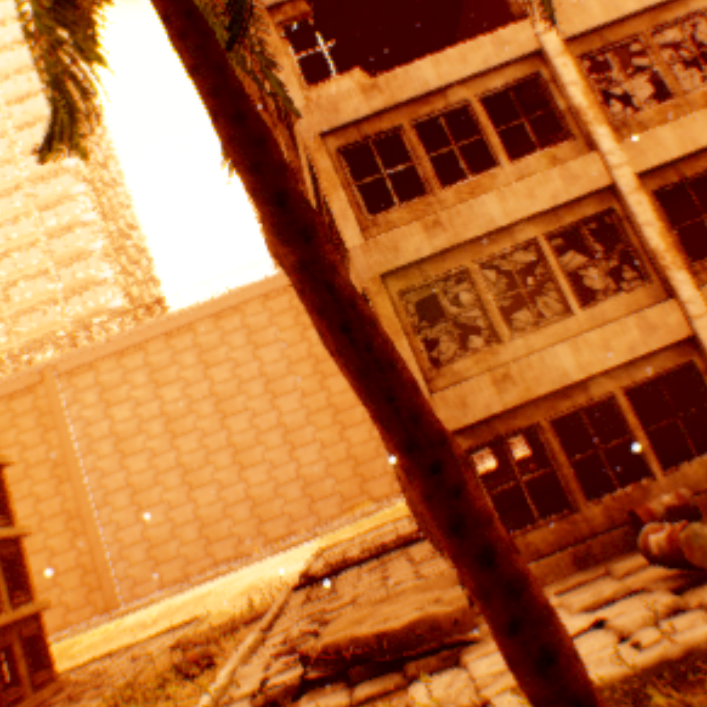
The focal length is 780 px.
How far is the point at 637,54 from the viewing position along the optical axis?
84.0 feet

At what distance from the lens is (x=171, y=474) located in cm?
5824

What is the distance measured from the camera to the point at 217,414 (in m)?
58.8

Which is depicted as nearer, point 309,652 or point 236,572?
point 309,652

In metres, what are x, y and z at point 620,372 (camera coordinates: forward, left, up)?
(13.78, -4.58, -0.24)

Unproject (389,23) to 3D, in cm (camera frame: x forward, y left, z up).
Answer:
(1774, -85, 791)

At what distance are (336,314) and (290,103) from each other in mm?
2284

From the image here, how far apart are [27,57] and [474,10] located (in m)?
64.0

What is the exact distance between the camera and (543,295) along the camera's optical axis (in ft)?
74.7

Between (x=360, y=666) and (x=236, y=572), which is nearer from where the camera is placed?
(x=360, y=666)

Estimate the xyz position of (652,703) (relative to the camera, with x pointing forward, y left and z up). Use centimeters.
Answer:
(685, -241, -279)

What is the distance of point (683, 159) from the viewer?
14.3 metres

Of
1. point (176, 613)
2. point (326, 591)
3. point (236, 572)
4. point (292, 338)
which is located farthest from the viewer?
point (292, 338)

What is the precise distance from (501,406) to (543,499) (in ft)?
29.5

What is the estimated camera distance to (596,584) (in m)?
11.9

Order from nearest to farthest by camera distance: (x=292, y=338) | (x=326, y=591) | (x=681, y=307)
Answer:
(x=681, y=307) < (x=326, y=591) < (x=292, y=338)

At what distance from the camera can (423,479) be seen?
2.99 metres

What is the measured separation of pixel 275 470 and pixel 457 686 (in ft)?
162

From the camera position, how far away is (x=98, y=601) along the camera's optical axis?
57.0 meters

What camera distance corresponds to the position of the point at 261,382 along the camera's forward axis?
194ft

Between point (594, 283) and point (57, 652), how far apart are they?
117ft

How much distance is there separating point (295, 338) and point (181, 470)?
42.1 ft
